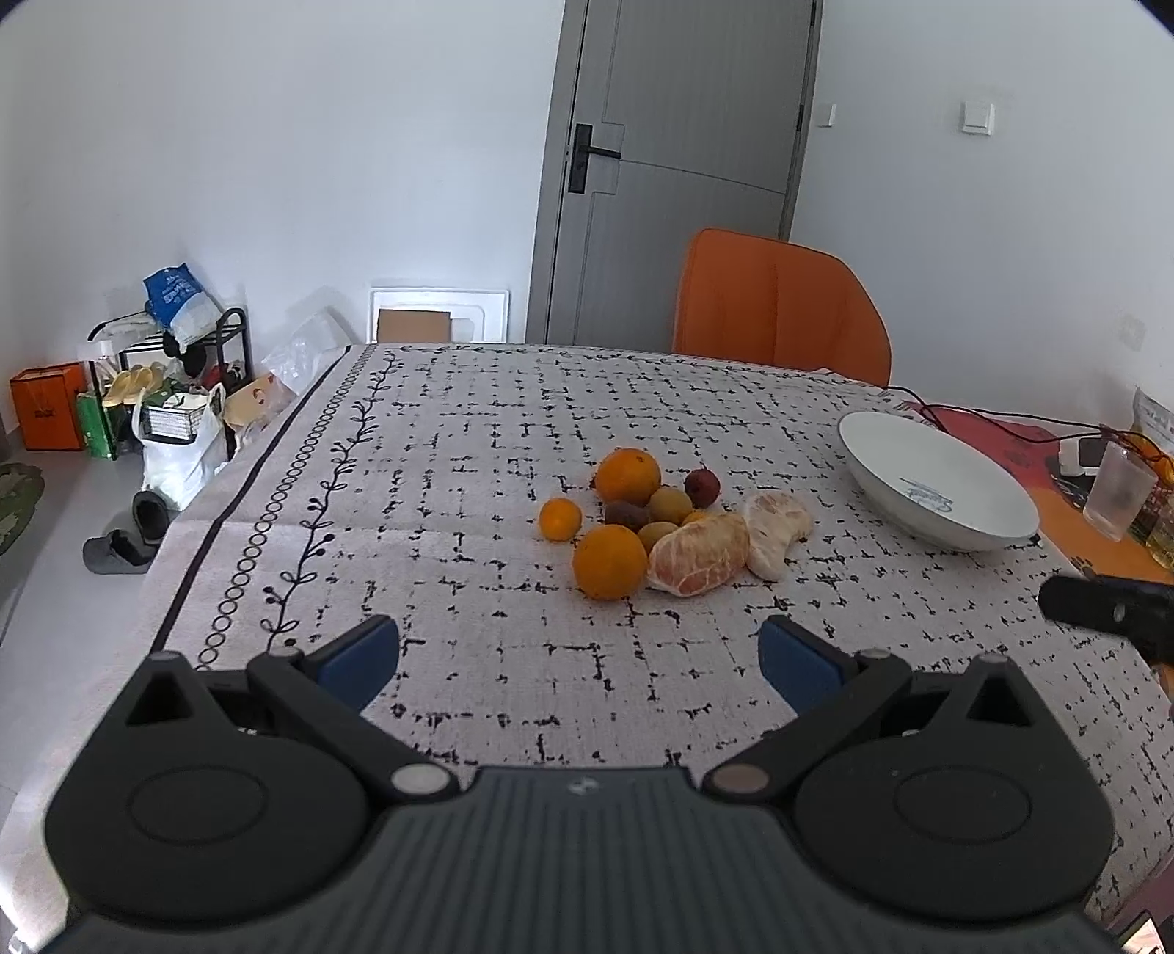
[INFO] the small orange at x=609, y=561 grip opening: 3.8 centimeters
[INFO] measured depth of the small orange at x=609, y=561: 26.8 centimeters
